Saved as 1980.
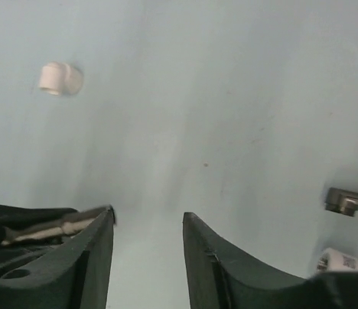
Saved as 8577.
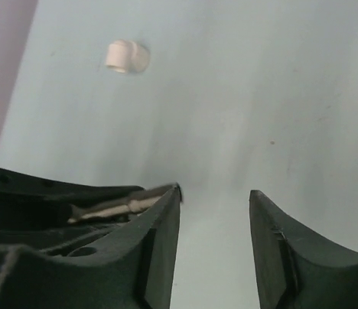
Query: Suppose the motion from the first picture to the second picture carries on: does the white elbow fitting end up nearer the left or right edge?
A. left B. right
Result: B
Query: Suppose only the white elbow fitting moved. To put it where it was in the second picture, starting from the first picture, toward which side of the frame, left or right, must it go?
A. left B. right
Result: B
